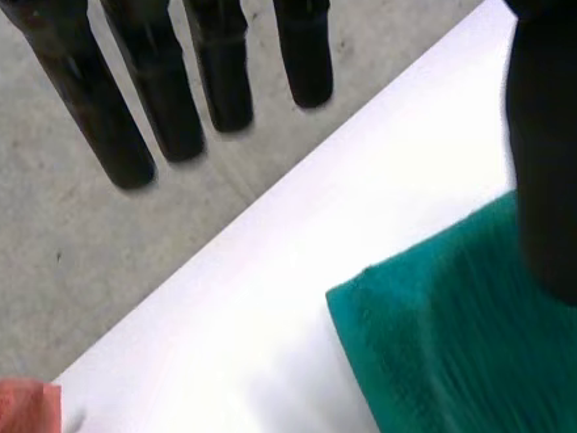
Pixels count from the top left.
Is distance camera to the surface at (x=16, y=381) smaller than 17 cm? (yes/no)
No
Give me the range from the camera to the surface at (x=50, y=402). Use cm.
Approx. 40.4 cm
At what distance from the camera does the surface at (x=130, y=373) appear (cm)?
Approx. 45.1 cm
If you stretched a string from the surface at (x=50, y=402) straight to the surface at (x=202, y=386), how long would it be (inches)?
Approx. 5.6 in
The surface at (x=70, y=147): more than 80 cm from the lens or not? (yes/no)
No
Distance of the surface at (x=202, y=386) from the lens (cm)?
Approx. 35.2 cm
